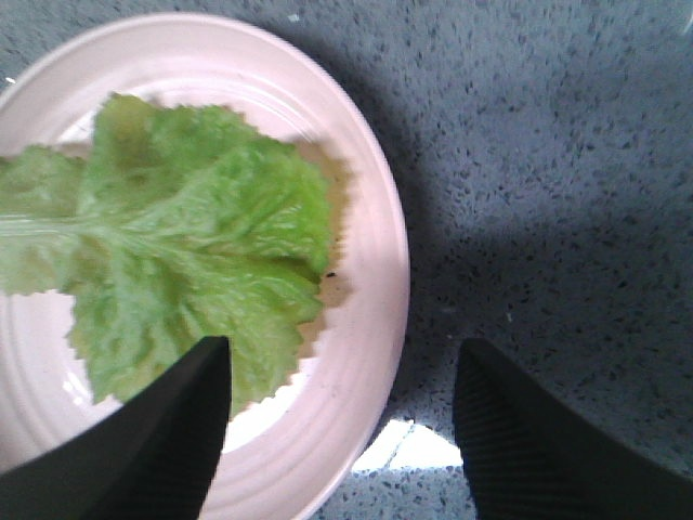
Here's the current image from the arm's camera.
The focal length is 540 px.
the lettuce leaf left/right from fingers: Left 5.8 centimetres
the lettuce leaf vertical displacement from end effector boresight, wrist camera: Up 0.4 centimetres
